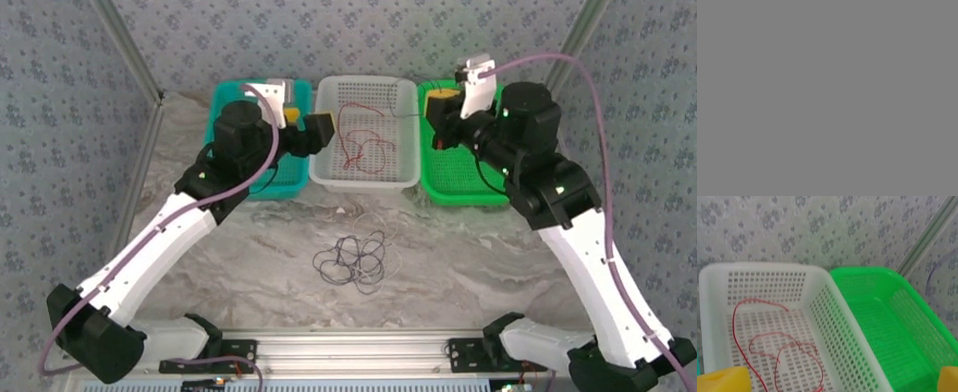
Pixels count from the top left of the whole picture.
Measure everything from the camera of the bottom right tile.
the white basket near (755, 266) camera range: 46.6 centimetres
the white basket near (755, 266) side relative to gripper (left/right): left
